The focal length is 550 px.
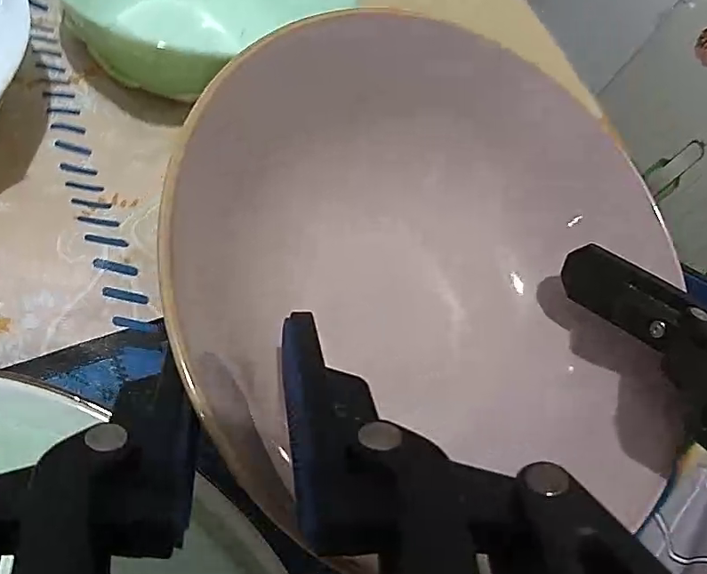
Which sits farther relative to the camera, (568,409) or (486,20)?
(486,20)

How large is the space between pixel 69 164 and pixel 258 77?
0.339ft

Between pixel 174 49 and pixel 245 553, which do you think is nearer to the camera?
pixel 245 553

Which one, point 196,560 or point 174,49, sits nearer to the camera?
point 196,560

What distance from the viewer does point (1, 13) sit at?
0.15 meters

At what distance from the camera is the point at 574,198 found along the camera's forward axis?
6.42 inches

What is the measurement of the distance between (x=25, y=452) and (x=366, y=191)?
119 millimetres

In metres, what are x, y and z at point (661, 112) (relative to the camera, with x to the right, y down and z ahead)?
(0.461, -0.225, 0.678)

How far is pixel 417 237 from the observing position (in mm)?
165

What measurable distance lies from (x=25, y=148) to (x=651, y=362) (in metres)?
0.22

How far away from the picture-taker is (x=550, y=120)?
15.7 cm

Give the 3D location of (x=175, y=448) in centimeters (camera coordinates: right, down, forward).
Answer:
(-2.5, 2.5, 7.6)

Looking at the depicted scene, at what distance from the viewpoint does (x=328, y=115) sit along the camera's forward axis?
134 mm

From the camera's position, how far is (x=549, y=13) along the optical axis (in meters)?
1.08

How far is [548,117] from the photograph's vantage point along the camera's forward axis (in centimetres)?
15.7

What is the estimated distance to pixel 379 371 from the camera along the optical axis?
0.15 metres

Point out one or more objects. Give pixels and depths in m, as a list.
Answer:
- large pink bowl [416, 190]: 0.162 m
- green bowl [194, 3]: 0.237 m

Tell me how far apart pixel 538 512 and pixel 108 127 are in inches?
7.61
